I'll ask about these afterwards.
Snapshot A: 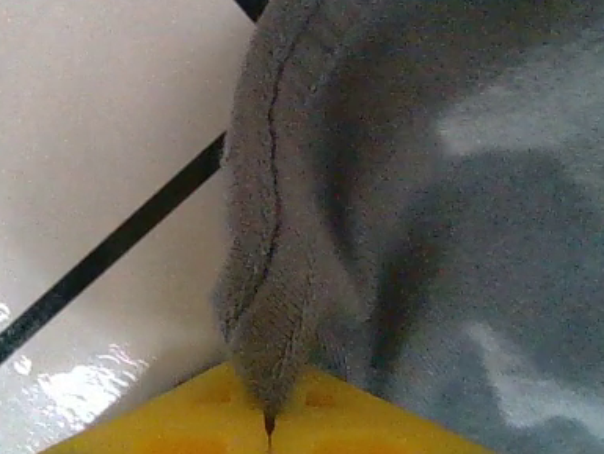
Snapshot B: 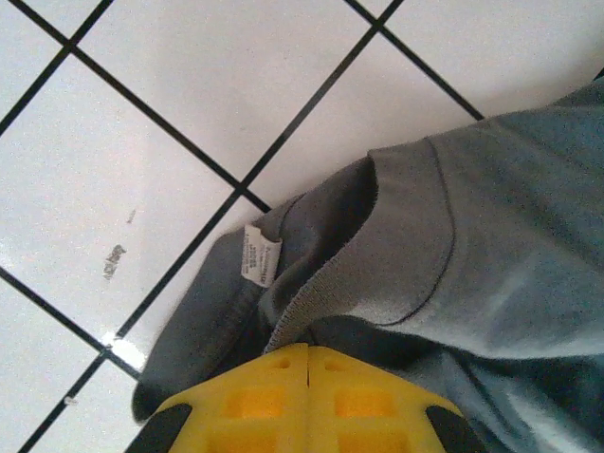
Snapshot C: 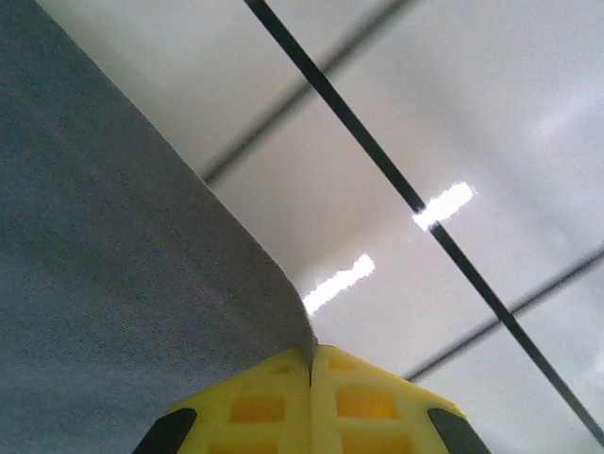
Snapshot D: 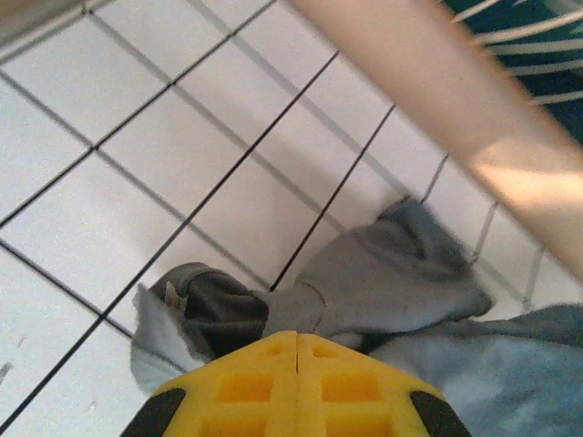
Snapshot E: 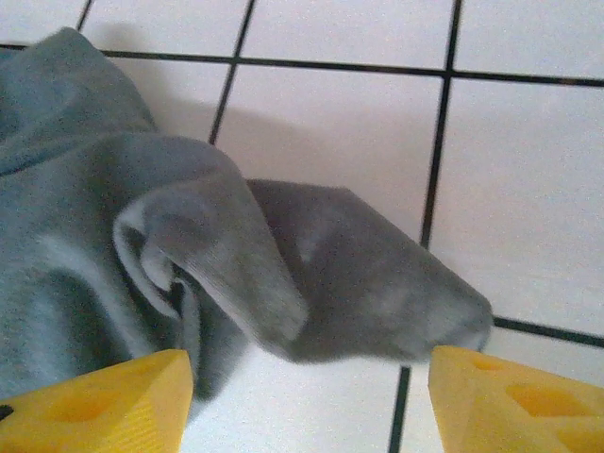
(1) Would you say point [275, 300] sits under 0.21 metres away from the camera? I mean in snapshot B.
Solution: Yes.
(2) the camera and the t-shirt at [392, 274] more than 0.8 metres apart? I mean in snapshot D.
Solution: No.
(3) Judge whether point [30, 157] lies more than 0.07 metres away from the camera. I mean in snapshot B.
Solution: Yes.
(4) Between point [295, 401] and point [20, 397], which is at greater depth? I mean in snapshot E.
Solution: Point [295, 401].
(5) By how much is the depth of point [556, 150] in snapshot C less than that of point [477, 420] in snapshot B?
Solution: 0.062 metres.
